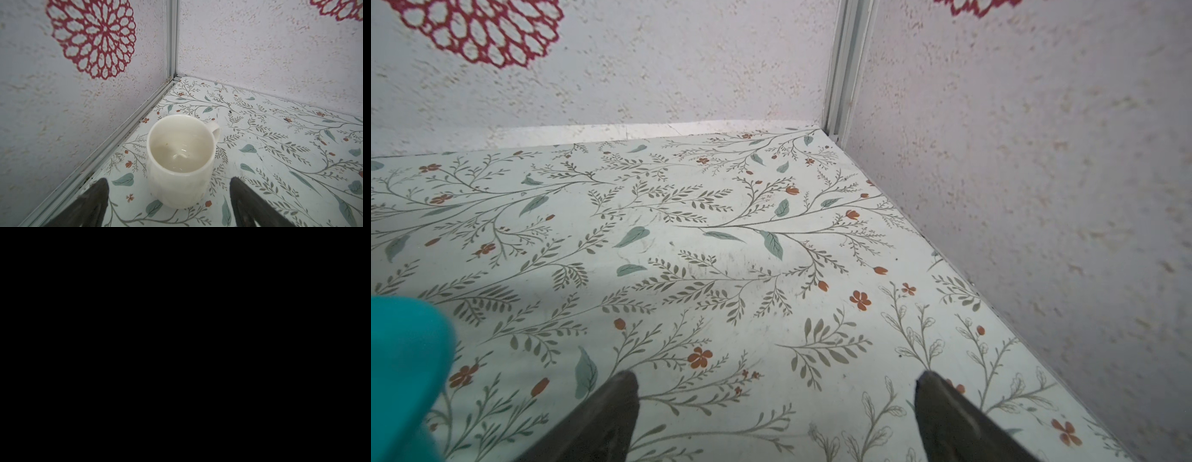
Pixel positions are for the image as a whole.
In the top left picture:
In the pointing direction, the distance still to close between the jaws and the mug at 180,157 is 3.9 inches.
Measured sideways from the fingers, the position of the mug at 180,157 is 0.7 inches to the right.
